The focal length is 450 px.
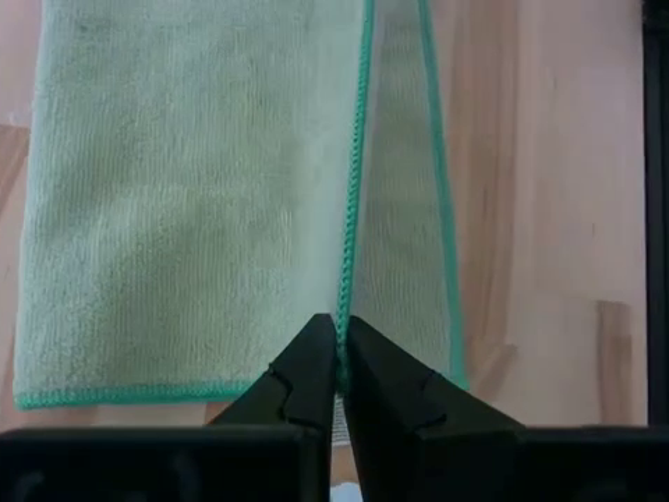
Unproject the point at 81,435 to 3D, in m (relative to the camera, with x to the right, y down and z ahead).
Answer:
(-0.020, 0.014, 0.033)

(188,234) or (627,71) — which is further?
(627,71)

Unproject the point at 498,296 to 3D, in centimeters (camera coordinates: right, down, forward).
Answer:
(7.9, 2.2, 22.7)

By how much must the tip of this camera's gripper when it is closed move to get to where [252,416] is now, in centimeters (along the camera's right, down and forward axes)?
(-1.1, 0.2, -5.1)

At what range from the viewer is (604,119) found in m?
0.25

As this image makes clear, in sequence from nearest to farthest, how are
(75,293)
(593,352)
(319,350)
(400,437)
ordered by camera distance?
(400,437) < (319,350) < (75,293) < (593,352)

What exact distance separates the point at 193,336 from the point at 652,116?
26.0cm

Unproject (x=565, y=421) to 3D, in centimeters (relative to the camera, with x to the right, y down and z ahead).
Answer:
(10.7, 8.0, 21.9)

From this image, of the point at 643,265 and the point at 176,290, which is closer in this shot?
the point at 176,290

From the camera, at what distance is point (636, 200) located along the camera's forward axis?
0.24 metres

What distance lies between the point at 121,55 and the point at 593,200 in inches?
9.35

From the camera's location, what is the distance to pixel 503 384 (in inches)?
8.62

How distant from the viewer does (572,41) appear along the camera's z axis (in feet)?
0.84

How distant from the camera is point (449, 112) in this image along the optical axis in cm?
23.8

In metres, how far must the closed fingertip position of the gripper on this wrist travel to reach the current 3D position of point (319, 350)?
0.03

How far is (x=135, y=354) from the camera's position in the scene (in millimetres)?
170

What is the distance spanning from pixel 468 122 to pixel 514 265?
0.08 m

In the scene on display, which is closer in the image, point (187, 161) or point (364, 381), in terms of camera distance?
point (364, 381)

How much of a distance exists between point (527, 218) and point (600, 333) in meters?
0.07

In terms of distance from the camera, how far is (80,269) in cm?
17.1

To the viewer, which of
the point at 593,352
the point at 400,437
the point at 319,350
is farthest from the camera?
the point at 593,352

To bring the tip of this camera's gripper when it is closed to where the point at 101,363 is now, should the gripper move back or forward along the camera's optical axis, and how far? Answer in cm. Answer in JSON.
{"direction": "forward", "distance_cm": 5.7}

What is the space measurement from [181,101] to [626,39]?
240mm

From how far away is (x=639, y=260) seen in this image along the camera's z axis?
238 millimetres

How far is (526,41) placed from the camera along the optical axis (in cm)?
25.2

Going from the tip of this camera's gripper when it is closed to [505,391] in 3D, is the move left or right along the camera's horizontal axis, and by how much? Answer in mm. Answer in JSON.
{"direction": "right", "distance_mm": 79}

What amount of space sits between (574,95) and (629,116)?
0.03 meters
